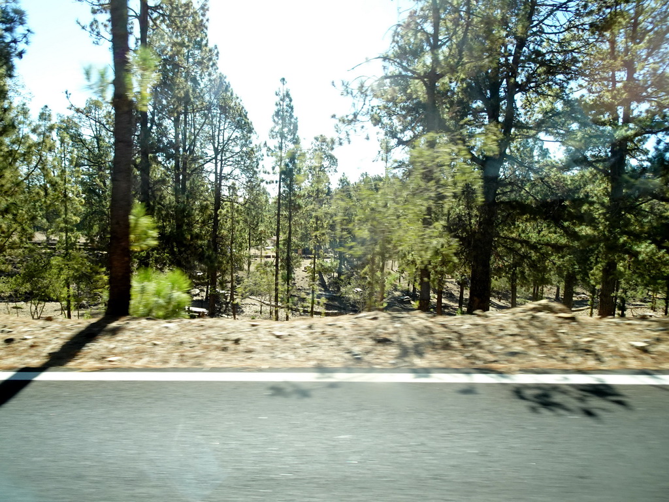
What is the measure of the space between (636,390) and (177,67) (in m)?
19.9

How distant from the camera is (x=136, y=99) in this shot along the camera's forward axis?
6.34 meters

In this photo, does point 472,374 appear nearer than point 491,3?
Yes

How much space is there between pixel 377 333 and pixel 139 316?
3.59 m

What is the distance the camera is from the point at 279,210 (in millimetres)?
34906

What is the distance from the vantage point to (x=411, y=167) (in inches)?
309

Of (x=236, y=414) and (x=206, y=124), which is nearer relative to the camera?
(x=236, y=414)

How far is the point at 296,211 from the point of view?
38.6 m

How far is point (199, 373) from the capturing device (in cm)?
372

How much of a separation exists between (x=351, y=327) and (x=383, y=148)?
952 centimetres

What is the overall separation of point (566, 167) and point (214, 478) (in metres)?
15.5

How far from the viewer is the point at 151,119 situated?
2139 cm

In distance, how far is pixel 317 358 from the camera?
424cm

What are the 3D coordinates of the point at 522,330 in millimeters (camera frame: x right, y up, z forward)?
(2137, -900, 4977)

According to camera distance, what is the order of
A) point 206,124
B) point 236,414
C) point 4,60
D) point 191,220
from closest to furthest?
1. point 236,414
2. point 4,60
3. point 191,220
4. point 206,124

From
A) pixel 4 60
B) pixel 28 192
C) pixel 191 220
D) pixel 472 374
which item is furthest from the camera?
pixel 191 220

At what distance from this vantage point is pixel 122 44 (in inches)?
243

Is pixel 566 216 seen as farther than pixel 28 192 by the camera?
No

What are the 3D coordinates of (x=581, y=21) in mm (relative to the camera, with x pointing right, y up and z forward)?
(7223, 6708, 12820)

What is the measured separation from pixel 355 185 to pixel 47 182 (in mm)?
18399

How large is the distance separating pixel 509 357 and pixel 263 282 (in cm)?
2775

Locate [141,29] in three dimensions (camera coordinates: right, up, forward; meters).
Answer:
(-5.82, 6.68, 13.23)

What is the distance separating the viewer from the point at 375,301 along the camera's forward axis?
9680 mm
